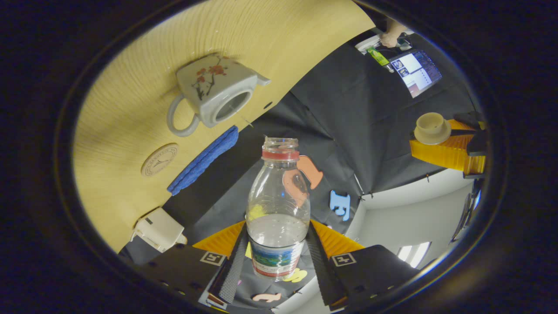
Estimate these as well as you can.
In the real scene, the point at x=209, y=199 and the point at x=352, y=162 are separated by 127.5 cm, point to point.
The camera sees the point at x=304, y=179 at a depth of 94.7 cm.
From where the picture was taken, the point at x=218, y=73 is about 7.0 cm away.
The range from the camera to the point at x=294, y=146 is 11.2 cm.
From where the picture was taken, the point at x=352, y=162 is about 127.1 cm away.
